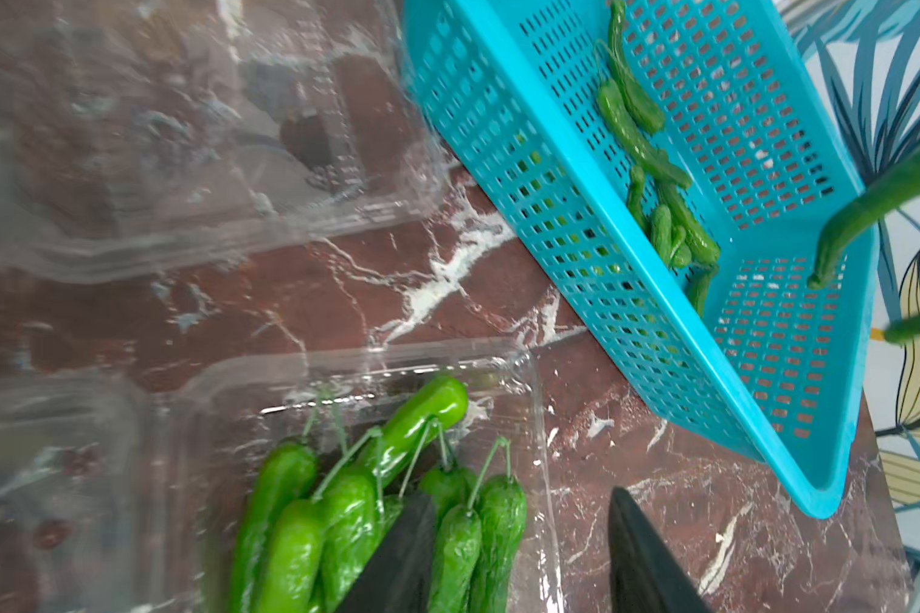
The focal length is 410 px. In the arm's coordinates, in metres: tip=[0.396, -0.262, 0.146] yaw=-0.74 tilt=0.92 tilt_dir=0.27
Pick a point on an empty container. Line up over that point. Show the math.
Empty container: at (156, 100)
Where the gripper would land: (383, 455)
Offset right in the picture: about -0.101 m
Offset up in the picture: about 0.138 m
Picture right, in the arm's axes = (cos(yaw), sin(yaw)) = (cos(-0.74), sin(-0.74)) = (0.738, -0.674)
Picture up, in the arm's axes = (-sin(yaw), cos(yaw)) = (0.674, 0.738)
Move = offset right * picture right + offset up * picture up = -0.101 * (0.738, -0.674) + 0.138 * (0.674, 0.738) = (0.018, 0.170) m
Goal = tip + move = (0.396, -0.262) + (0.018, 0.170) = (0.414, -0.092) m
Length of the move = sqrt(0.018^2 + 0.170^2) = 0.171 m
Lined up before the move (within 0.02 m)? 0.171 >= 0.02, so no
